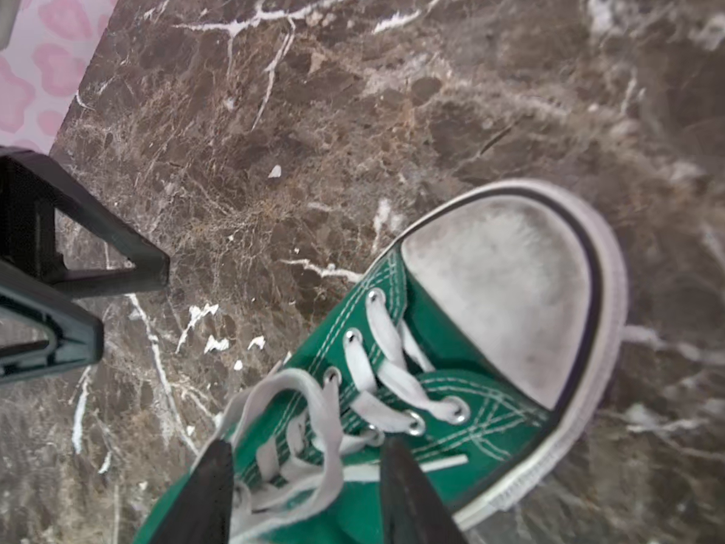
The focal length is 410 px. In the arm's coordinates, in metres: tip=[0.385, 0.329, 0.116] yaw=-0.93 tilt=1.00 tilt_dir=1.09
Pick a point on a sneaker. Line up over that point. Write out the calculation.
Sneaker: at (462, 355)
Where the gripper would land: (436, 437)
Error right in the picture ~ 0.025 m
Error up in the picture ~ 0.026 m
Picture right, in the arm's axes = (cos(yaw), sin(yaw)) = (cos(-0.93), sin(-0.93)) = (0.598, -0.802)
Picture up, in the arm's axes = (-sin(yaw), cos(yaw)) = (0.802, 0.598)
Move = error right * picture right + error up * picture up = 0.025 * (0.598, -0.802) + 0.026 * (0.802, 0.598) = (0.036, -0.005) m
Goal = tip + move = (0.385, 0.329) + (0.036, -0.005) = (0.421, 0.324) m
Distance to move = sqrt(0.036**2 + (-0.005)**2) = 0.036 m
Lined up before the move (within 0.02 m)? 0.036 >= 0.02, so no
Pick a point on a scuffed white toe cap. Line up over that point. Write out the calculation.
Scuffed white toe cap: at (495, 259)
Where the gripper would land: (436, 437)
Error right in the picture ~ 0.041 m
Error up in the picture ~ 0.055 m
Picture right, in the arm's axes = (cos(yaw), sin(yaw)) = (cos(-0.93), sin(-0.93)) = (0.598, -0.802)
Picture up, in the arm's axes = (-sin(yaw), cos(yaw)) = (0.802, 0.598)
Move = error right * picture right + error up * picture up = 0.041 * (0.598, -0.802) + 0.055 * (0.802, 0.598) = (0.069, 0.000) m
Goal = tip + move = (0.385, 0.329) + (0.069, 0.000) = (0.454, 0.329) m
Distance to move = sqrt(0.069**2 + 0.000**2) = 0.069 m
Lined up before the move (within 0.02 m)? 0.069 >= 0.02, so no
